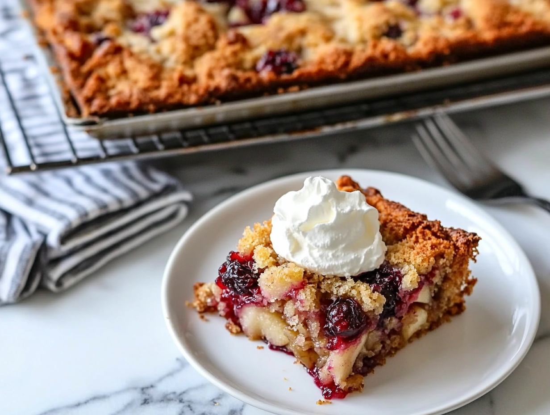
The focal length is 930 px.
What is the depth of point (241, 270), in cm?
34.9
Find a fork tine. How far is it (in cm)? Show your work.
Pixel: (464, 146)
Edge pixels: (435, 114), (488, 173)
Span in the image = √((488 - 435)² + (173 - 114)²) = 79 px
Physical span ≈ 3.8 cm
Depth = focal length · physical span / span in the image = 930 · 3.8 / 79 = 44.7 cm
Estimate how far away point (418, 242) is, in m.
0.354
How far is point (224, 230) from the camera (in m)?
0.404
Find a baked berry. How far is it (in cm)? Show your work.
Pixel: (385, 286)
Edge pixels: (378, 268), (394, 315)
Span in the image = √((394 - 378)² + (315 - 268)²) = 50 px
Physical span ≈ 1.8 cm
Depth = focal length · physical span / span in the image = 930 · 1.8 / 50 = 33.5 cm
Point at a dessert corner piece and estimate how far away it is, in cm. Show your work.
Pixel: (342, 280)
Edge pixels: (194, 298), (474, 258)
Span in the image = √((474 - 194)² + (298 - 258)²) = 283 px
Physical span ≈ 10.6 cm
Depth = focal length · physical span / span in the image = 930 · 10.6 / 283 = 34.8 cm
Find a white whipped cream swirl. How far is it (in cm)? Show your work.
Pixel: (327, 230)
Edge pixels: (273, 209), (384, 251)
Span in the image = √((384 - 273)² + (251 - 209)²) = 119 px
Physical span ≈ 4.4 cm
Depth = focal length · physical span / span in the image = 930 · 4.4 / 119 = 34.4 cm
